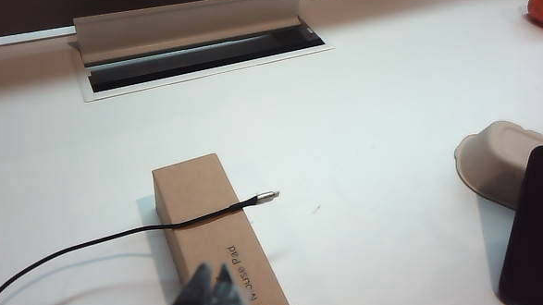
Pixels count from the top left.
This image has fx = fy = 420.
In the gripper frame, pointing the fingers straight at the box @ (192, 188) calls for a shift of 2.0 in left and 6.9 in down.
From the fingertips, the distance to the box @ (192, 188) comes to 12.1 in.
